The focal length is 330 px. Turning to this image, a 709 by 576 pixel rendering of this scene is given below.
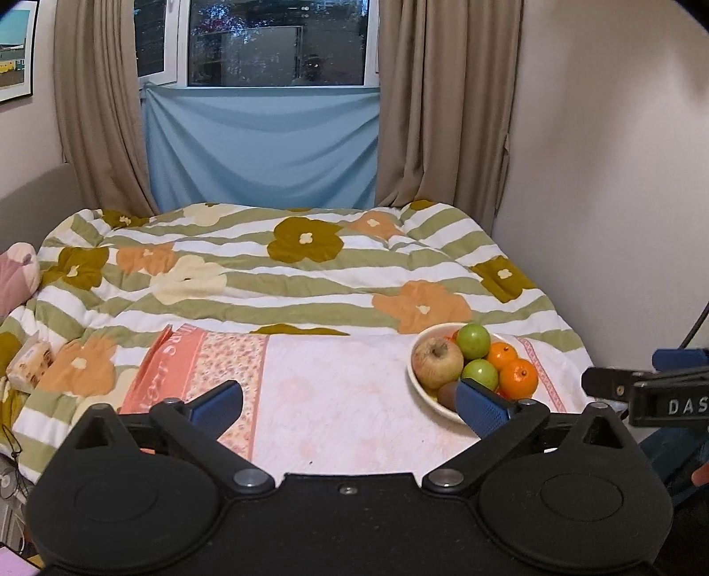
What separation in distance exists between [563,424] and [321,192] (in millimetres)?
1667

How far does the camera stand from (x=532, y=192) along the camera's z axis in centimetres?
123.2

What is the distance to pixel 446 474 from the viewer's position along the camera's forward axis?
0.063 m

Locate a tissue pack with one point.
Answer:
(31, 366)

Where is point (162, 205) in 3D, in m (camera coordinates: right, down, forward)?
(-0.973, -0.538, 1.474)

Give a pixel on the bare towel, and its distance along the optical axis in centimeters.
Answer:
(337, 399), 45.0 centimeters

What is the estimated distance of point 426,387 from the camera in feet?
1.487

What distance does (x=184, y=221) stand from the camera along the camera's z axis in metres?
1.274

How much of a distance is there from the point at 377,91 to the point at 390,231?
730mm

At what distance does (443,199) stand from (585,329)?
858 millimetres

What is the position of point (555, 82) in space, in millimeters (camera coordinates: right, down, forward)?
(842, -918, 903)

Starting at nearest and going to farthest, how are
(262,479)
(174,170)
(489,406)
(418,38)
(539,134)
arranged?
(262,479), (489,406), (418,38), (539,134), (174,170)

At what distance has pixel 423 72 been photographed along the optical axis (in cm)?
106.2

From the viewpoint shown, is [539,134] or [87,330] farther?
[539,134]

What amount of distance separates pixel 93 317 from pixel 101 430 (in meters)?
1.016

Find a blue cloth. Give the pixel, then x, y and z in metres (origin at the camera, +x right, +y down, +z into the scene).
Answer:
(262, 146), at (-0.421, -0.785, 1.434)

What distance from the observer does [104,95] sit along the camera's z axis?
920mm

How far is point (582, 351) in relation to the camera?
0.758 m

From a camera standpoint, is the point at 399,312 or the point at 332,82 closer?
the point at 399,312

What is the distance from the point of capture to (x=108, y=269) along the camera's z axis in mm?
897

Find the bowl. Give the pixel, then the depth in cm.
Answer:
[417, 383], 43.5 cm
